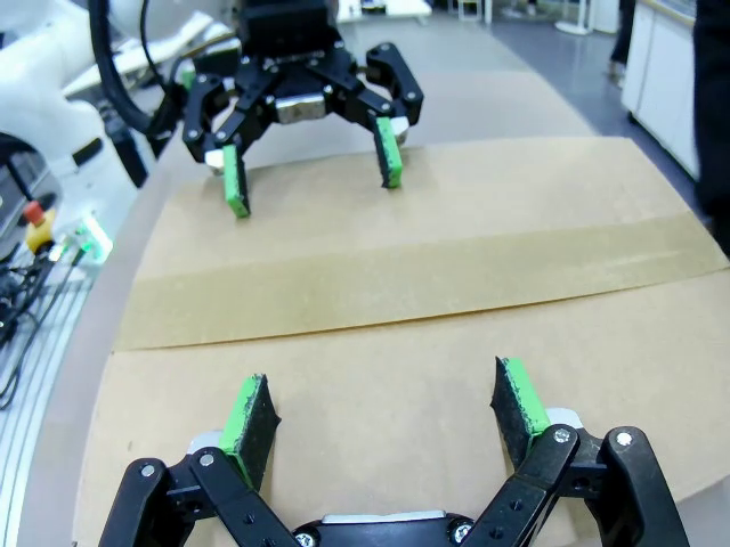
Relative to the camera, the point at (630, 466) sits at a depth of 0.075 meters.
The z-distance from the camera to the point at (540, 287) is 0.192 meters.
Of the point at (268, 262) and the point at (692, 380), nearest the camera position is the point at (692, 380).
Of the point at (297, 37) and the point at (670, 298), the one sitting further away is the point at (297, 37).
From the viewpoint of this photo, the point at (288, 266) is 0.216 meters away.
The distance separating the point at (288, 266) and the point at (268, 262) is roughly 0.012 meters.
